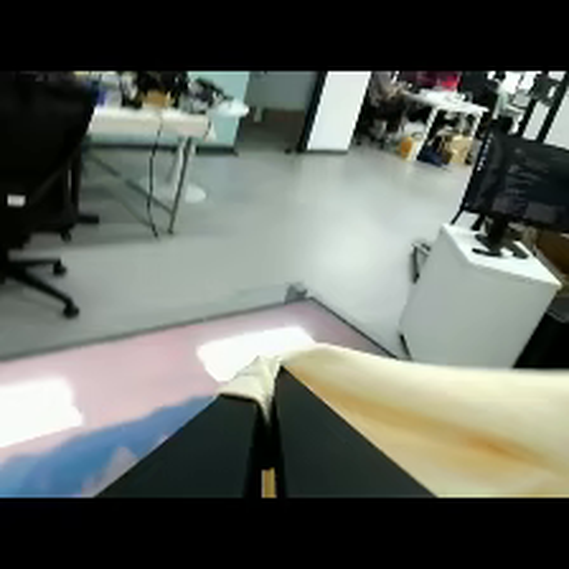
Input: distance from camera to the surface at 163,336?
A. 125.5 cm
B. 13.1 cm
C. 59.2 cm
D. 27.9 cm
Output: A. 125.5 cm
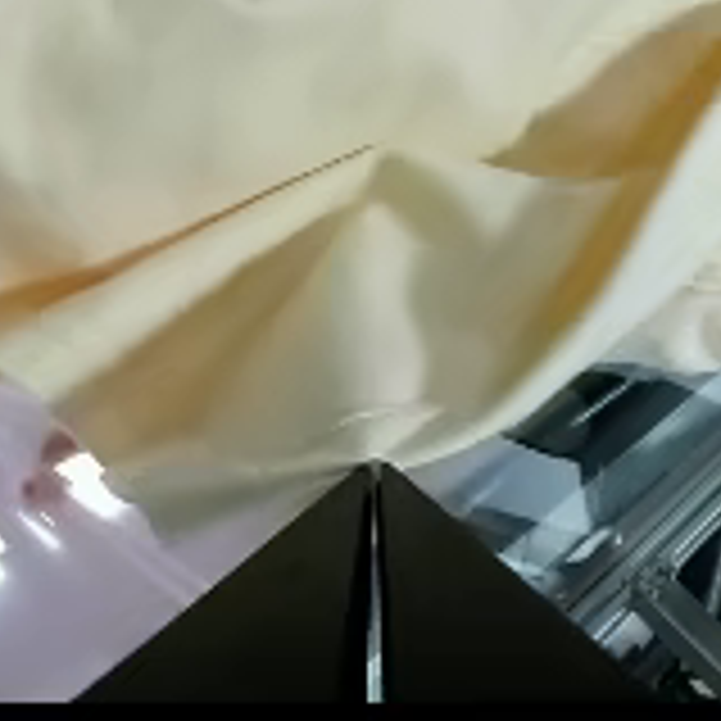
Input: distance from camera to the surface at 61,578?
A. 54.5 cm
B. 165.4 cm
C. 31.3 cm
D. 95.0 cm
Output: C. 31.3 cm
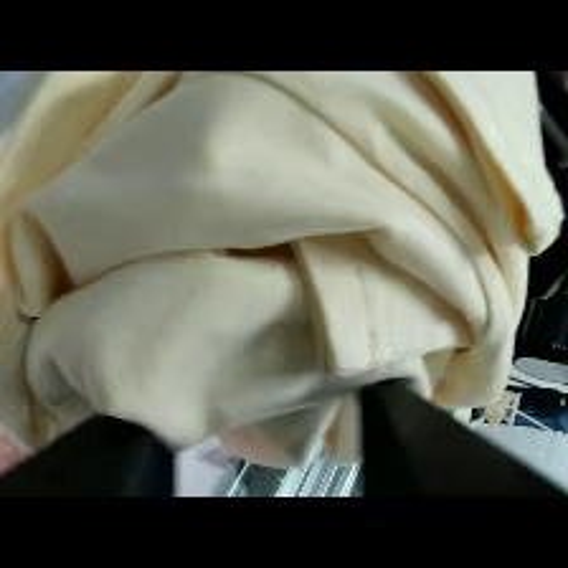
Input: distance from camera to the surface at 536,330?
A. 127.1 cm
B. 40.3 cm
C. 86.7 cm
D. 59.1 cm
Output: D. 59.1 cm
